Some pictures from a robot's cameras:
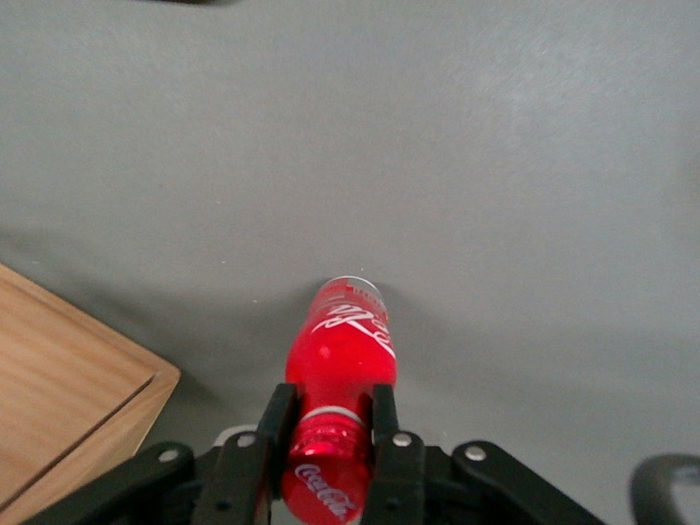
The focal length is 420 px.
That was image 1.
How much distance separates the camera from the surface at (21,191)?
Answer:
316 millimetres.
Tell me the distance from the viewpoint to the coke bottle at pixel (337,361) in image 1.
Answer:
170 millimetres.
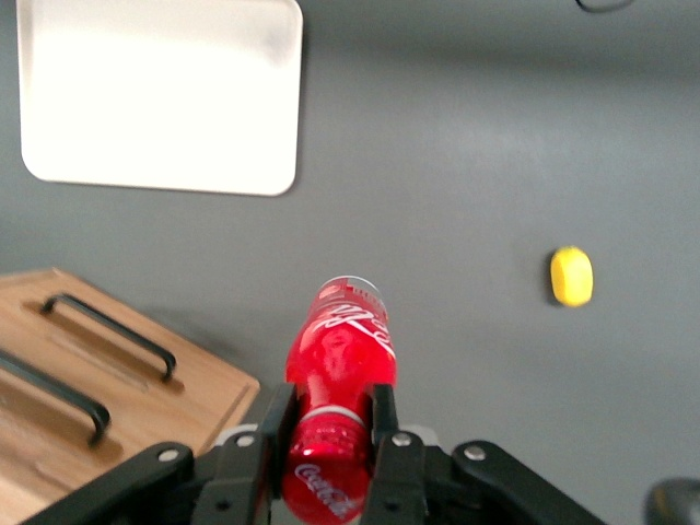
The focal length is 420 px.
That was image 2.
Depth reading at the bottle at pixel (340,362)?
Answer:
168 millimetres.
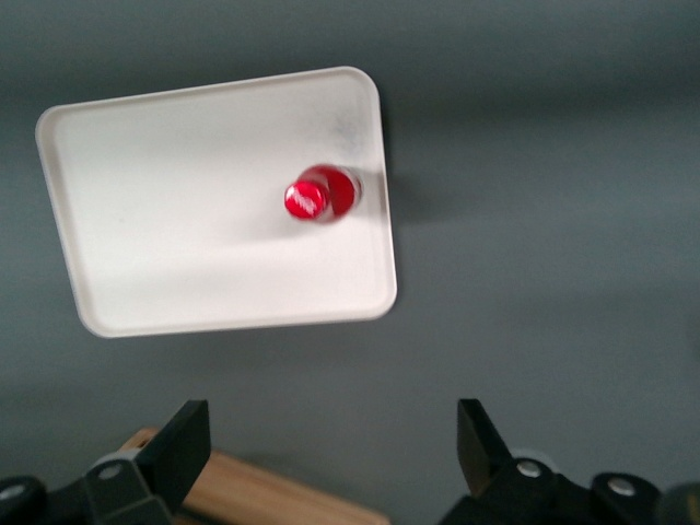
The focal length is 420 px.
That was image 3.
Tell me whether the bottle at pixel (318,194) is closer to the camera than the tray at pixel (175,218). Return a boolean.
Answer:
True
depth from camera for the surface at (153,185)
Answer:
469 millimetres.
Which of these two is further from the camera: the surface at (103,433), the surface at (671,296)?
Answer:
The surface at (103,433).
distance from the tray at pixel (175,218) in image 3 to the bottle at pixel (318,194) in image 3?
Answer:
269 millimetres.
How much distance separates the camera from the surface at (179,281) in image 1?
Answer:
328 millimetres.
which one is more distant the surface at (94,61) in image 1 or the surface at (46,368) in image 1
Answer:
The surface at (94,61) in image 1.
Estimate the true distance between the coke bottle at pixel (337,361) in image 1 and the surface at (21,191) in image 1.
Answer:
301 millimetres.
